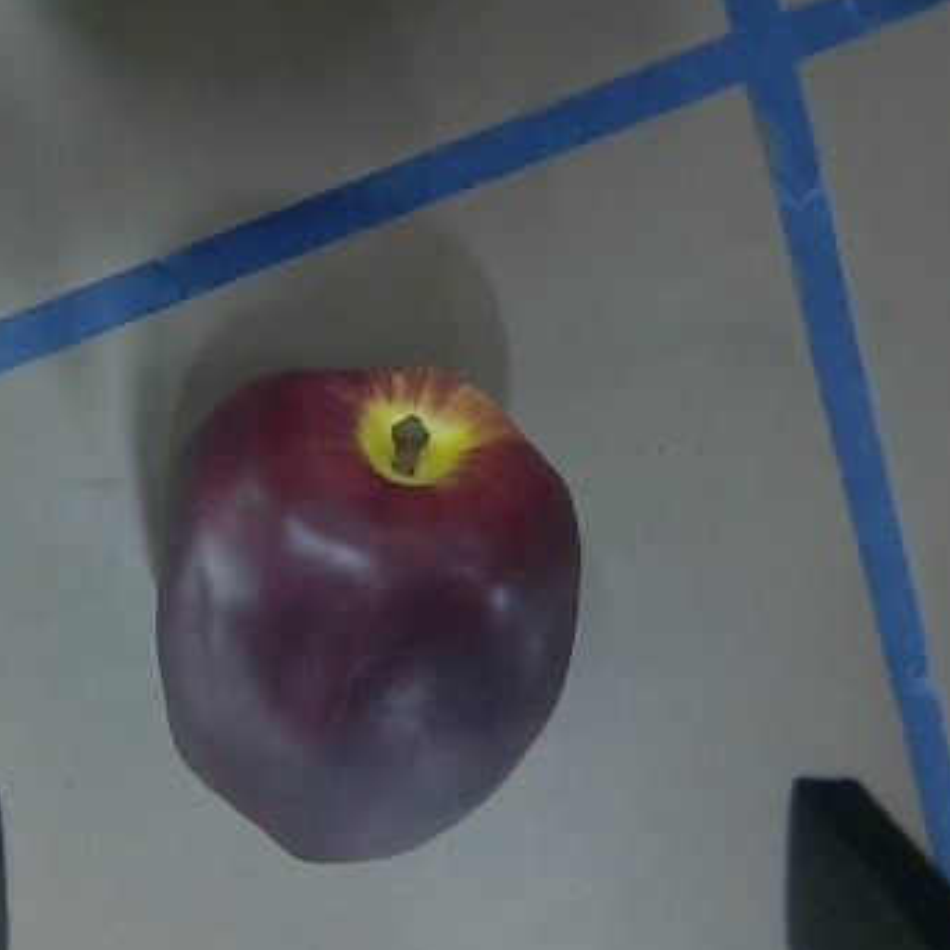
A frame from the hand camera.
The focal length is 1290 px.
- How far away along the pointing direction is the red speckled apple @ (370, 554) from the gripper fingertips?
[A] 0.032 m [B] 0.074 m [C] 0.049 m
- C
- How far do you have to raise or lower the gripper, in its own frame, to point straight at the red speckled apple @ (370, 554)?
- 0.019 m up
